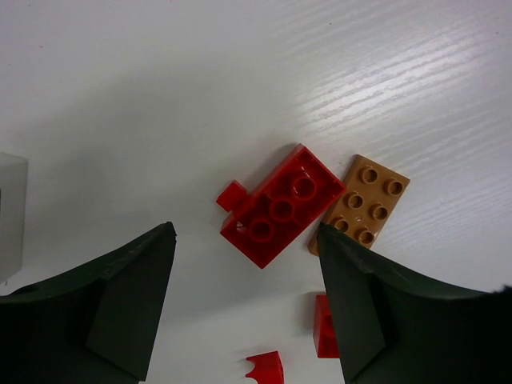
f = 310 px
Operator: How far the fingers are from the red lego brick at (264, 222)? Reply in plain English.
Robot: Approximately 22mm.
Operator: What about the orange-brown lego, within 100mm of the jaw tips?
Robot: Yep.
